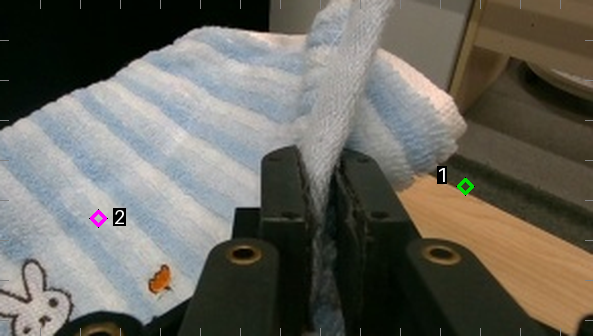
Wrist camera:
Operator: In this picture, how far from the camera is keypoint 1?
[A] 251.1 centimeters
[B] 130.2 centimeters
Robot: [B]
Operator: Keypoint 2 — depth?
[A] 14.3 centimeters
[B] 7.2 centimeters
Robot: [A]
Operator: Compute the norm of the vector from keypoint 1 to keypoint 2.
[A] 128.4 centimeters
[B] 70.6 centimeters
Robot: [A]
